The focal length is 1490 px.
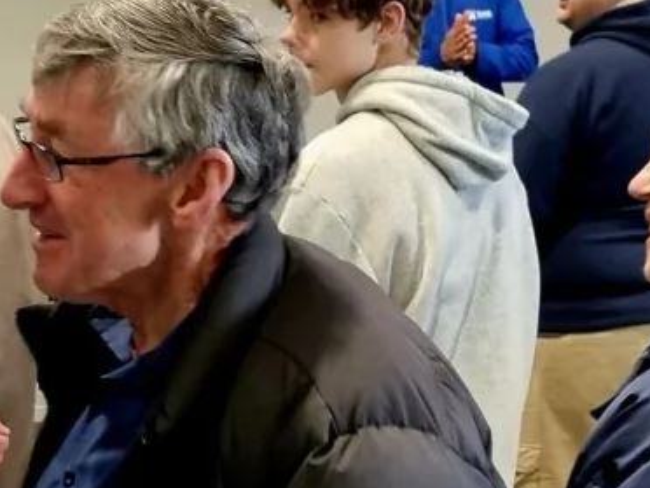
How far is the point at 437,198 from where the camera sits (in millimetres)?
2095

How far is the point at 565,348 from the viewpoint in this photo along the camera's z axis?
296 cm

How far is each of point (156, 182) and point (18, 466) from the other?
3.02 feet

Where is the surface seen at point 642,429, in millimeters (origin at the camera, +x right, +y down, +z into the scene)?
(277, 166, 1372)

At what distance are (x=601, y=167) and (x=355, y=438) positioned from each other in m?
1.99

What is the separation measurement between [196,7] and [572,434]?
203cm

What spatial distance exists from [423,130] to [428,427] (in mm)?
1068

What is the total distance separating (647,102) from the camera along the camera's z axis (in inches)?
118

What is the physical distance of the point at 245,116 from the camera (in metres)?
1.21

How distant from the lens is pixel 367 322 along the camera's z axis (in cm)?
113

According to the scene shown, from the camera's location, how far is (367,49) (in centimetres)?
220

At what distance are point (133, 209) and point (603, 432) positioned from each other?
1.65 feet

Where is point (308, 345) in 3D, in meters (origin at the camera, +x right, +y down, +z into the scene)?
(-0.01, 0.07, 1.09)

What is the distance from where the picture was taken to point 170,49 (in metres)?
1.19

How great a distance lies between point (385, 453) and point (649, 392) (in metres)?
0.43

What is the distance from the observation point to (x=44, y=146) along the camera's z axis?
4.01ft

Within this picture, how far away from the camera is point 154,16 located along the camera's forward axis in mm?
1190

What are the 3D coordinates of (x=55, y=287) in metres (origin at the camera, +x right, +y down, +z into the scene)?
(-0.23, 0.04, 1.25)
